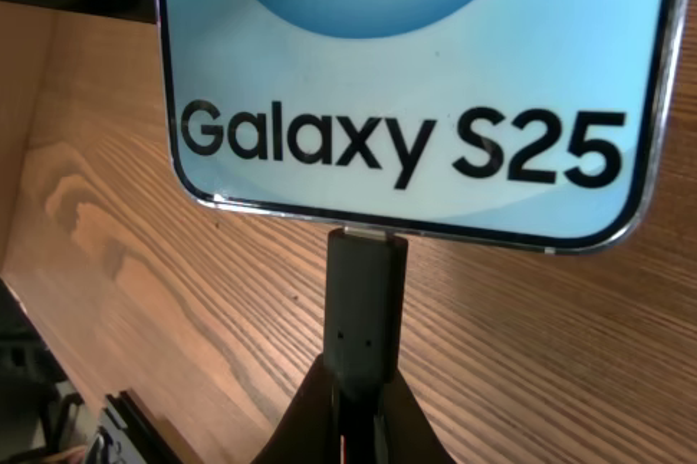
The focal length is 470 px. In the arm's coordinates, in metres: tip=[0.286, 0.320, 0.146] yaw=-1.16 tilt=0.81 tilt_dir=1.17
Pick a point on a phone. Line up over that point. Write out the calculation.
Phone: pixel (418, 76)
Going straight down, the gripper lands at: (549, 311)
Offset right in the image ≈ 0.030 m (measured in the arm's xy plane; from this camera angle, the point appears left of the landing spot)
Offset up in the image ≈ 0.047 m
Image right, in the arm's axes = (cos(yaw), sin(yaw)) = (cos(-1.16), sin(-1.16)) = (0.399, -0.917)
Image up, in the arm's axes = (-sin(yaw), cos(yaw)) = (0.917, 0.399)
Move = offset right * image right + offset up * image up = 0.030 * (0.399, -0.917) + 0.047 * (0.917, 0.399) = (0.055, -0.009) m
New position = tip + move = (0.286, 0.320) + (0.055, -0.009) = (0.341, 0.311) m
Distance to move = sqrt(0.055^2 + (-0.009)^2) = 0.056 m
Lined up before moving (within 0.02 m)? 0.056 >= 0.02, so no
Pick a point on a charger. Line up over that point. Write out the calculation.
Charger: pixel (364, 322)
Going straight down, the gripper lands at: (549, 311)
Offset right in the image ≈ 0.014 m (measured in the arm's xy plane; from this camera angle, the point appears left of the landing spot)
Offset up in the image ≈ 0.014 m (measured in the arm's xy plane; from this camera angle, the point appears below the landing spot)
Image right, in the arm's axes = (cos(yaw), sin(yaw)) = (cos(-1.16), sin(-1.16)) = (0.399, -0.917)
Image up, in the arm's axes = (-sin(yaw), cos(yaw)) = (0.917, 0.399)
Move = offset right * image right + offset up * image up = 0.014 * (0.399, -0.917) + 0.014 * (0.917, 0.399) = (0.018, -0.007) m
New position = tip + move = (0.286, 0.320) + (0.018, -0.007) = (0.304, 0.313) m
Distance to move = sqrt(0.018^2 + (-0.007)^2) = 0.019 m
Lined up before moving (within 0.02 m)? 0.019 < 0.02, so yes
